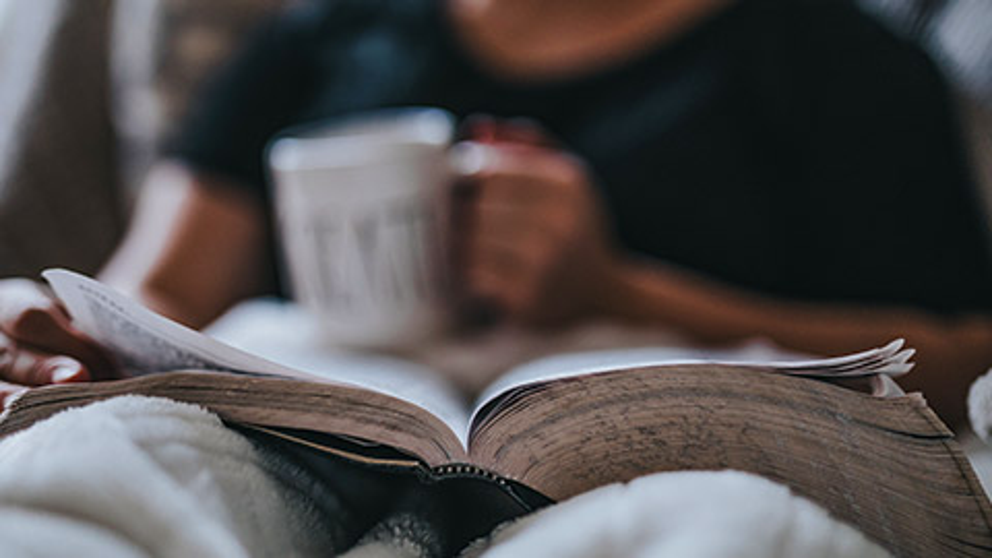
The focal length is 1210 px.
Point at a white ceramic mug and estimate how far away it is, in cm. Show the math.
Location: (368, 224)
Endpoints: (362, 116), (375, 346)
Apparent span = √((375 − 362)² + (346 − 116)²) = 230 px
Actual span ≈ 10.0 cm
Depth = focal length × actual span ÷ apparent span = 1210 × 10.0 ÷ 230 = 52.6 cm
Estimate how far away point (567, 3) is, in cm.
70.9
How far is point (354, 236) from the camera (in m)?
0.519
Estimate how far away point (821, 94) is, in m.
0.655
